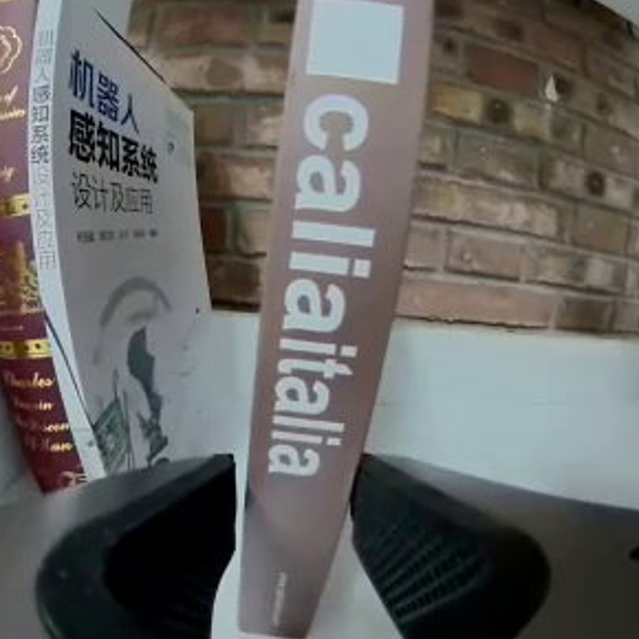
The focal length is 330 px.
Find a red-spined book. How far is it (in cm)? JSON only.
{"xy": [9, 254], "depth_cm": 11.2}
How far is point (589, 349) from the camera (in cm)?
32.0
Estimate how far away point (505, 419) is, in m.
0.331
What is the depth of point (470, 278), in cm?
37.6
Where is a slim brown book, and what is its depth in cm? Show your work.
Location: (318, 276)
Edge pixels: (266, 279), (398, 295)
Apparent size = sqrt((398 - 266)**2 + (295 - 279)**2) = 133 px
True size ~ 3.0 cm
Distance from the camera = focal length * true size / apparent size = 330 * 3.0 / 133 = 7.4 cm
